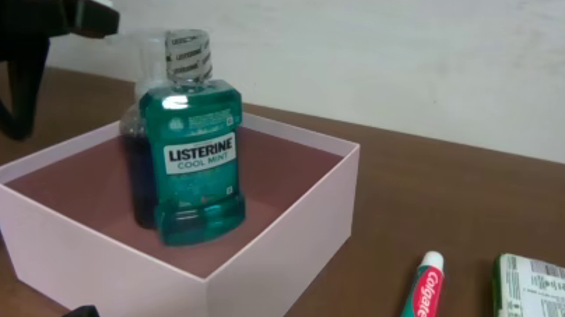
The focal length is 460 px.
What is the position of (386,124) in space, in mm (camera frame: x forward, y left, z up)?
(631, -148, 47)

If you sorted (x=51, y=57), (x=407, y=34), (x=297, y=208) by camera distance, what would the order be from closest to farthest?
1. (x=297, y=208)
2. (x=407, y=34)
3. (x=51, y=57)

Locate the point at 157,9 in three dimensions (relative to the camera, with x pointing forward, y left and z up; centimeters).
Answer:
(70.6, 18.7, 22.6)

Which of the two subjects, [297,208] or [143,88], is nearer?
[297,208]

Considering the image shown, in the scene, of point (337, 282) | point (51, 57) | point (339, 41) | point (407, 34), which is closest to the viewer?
point (337, 282)

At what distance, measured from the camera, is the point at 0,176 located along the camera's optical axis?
316mm

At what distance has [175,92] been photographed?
34.5 cm

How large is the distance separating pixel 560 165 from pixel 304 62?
36.5 cm

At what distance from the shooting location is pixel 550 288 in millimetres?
309

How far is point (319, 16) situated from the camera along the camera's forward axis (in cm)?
60.6

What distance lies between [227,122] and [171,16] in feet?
1.35

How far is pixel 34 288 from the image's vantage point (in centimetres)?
35.0

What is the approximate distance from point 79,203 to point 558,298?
1.215 feet

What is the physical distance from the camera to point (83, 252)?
27.9cm

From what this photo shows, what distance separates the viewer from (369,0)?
0.57 metres

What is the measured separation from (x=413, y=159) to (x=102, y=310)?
1.258ft

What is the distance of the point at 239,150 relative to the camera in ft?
1.39

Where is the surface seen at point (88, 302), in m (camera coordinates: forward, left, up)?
(0.308, 0.126, -0.095)

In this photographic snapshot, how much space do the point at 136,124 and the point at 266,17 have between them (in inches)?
12.94

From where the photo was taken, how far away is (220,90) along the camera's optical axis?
1.162 feet

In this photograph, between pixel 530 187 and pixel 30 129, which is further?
pixel 530 187

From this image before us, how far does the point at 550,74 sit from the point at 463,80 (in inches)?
3.95
